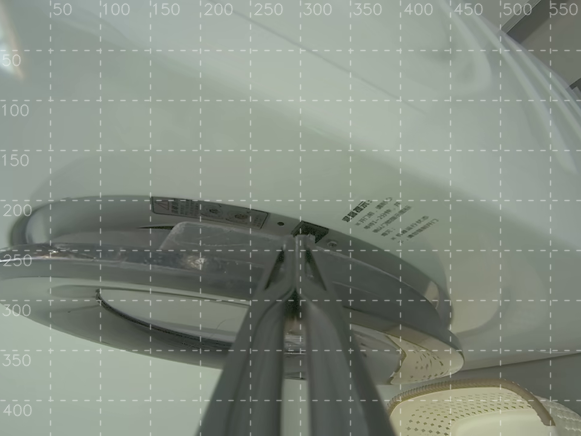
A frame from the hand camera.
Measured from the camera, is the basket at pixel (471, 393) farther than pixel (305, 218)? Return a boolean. True
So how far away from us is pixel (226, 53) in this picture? 12.0 cm.
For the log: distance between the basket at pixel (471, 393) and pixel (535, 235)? 30.2 cm.
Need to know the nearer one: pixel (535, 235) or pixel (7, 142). Pixel (7, 142).
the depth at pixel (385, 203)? 15.7 cm.
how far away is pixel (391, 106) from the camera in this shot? 14.9 cm.
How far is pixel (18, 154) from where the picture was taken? 14.9 cm.
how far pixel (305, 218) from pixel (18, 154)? 15.4 cm.
